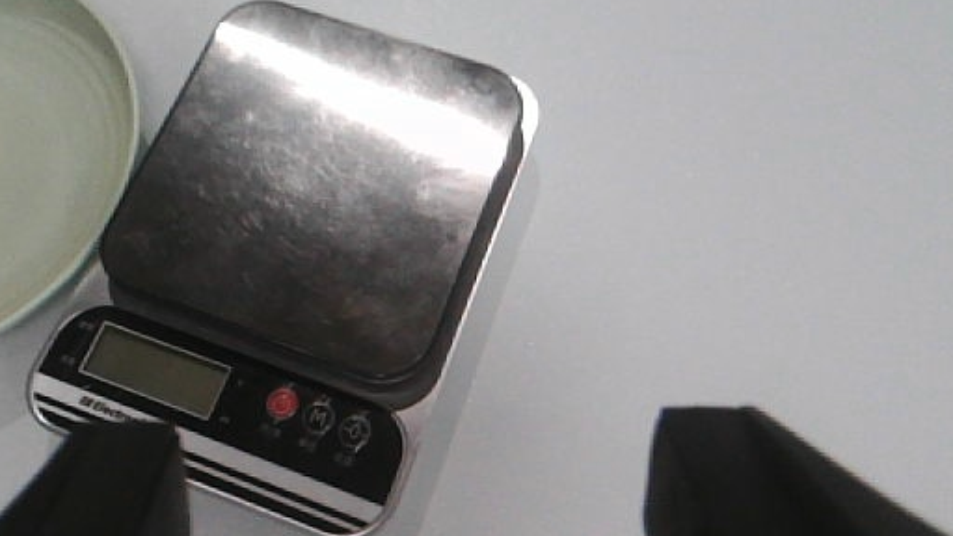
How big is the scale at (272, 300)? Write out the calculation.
Actual span ≈ 19.8 cm
Opposite edges: (195, 484), (372, 29)
Span in pixels = √((372 − 195)² + (484 − 29)²) = 488 px
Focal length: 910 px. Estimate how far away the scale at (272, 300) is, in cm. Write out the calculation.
Distance = focal length × actual span / span in pixels = 910 × 19.8 / 488 = 36.9 cm
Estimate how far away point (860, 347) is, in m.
0.373
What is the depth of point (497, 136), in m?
0.371
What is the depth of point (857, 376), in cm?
36.8
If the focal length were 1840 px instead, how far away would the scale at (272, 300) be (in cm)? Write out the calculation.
Distance = focal length × actual span / span in pixels = 1840 × 19.8 / 488 = 74.7 cm
